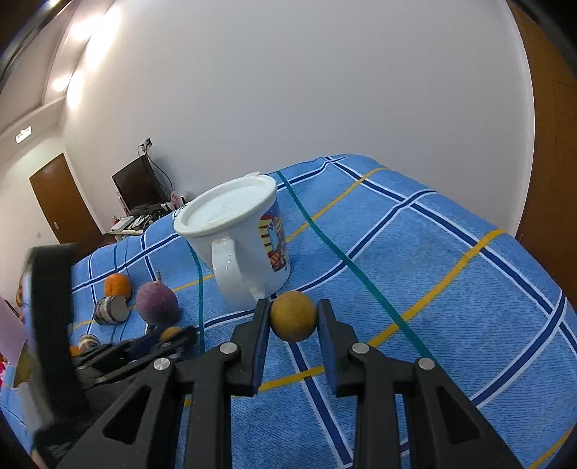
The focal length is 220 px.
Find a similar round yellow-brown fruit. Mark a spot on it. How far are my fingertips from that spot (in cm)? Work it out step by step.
Where the fingertips would meet: at (293, 309), depth ≈ 12.9 cm
Similar round yellow-brown fruit: at (293, 318), depth ≈ 10.9 cm
Ahead = object depth − fingertip depth = 10.9 − 12.9 = -2.0 cm
Right of the fingertips ≈ 0.0 cm
Down from the fingertips ≈ -0.1 cm
Straight-line distance = √(ahead² + right² + down²) = √((-2.0)² + 0.0² + (-0.1)²) = 2.0 cm
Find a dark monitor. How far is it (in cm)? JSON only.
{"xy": [139, 187], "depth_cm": 155.6}
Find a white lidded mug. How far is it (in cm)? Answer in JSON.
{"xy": [245, 245], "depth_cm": 16.9}
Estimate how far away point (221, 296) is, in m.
0.232
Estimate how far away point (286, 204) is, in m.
0.293
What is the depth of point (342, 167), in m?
0.283
